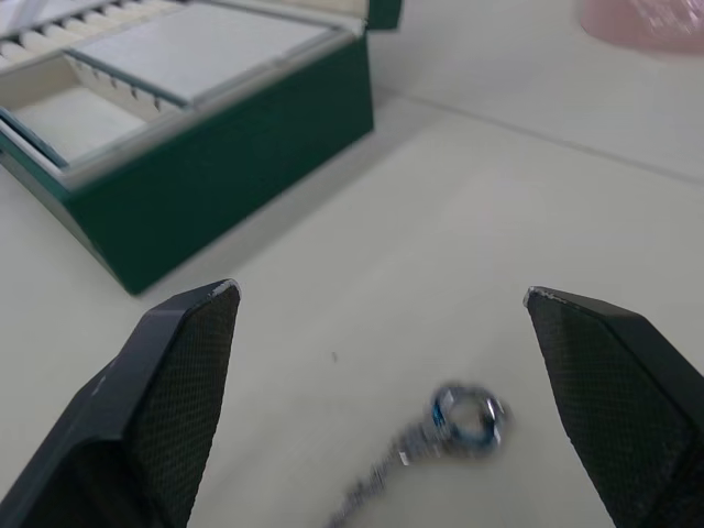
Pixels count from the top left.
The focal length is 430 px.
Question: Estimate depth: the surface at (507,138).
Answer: 24.7 centimetres

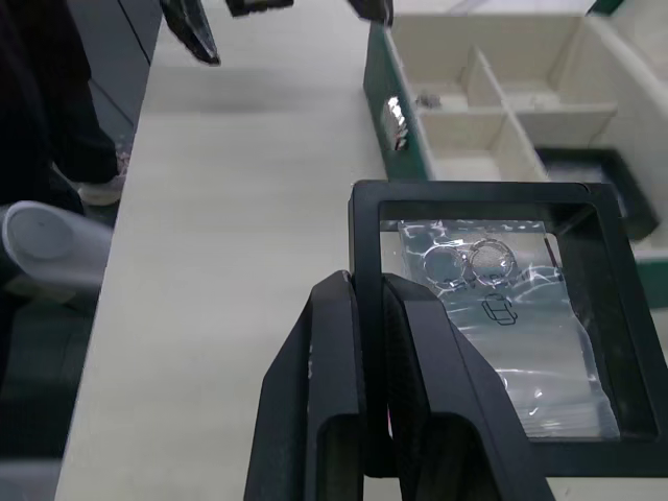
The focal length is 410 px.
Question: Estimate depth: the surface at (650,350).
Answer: 9.2 centimetres

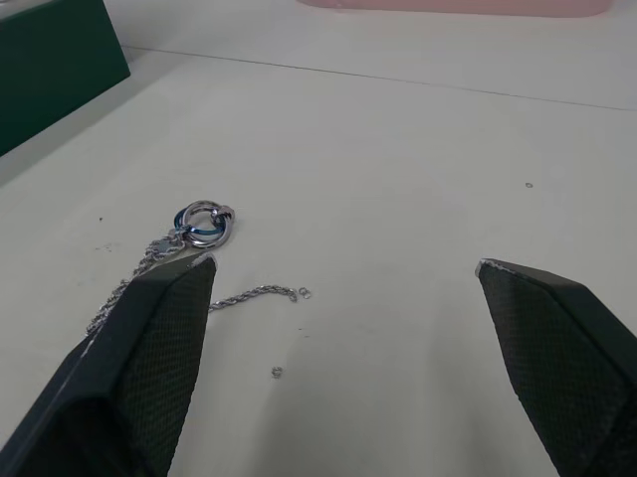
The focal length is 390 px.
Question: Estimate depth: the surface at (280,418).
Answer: 11.2 centimetres

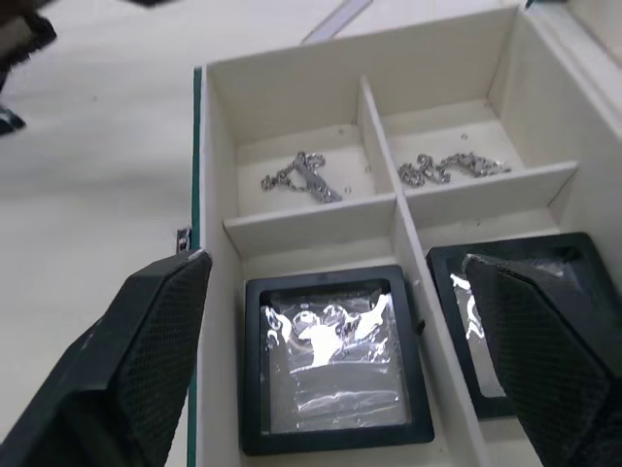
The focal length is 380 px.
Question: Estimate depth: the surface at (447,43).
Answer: 19.4 centimetres

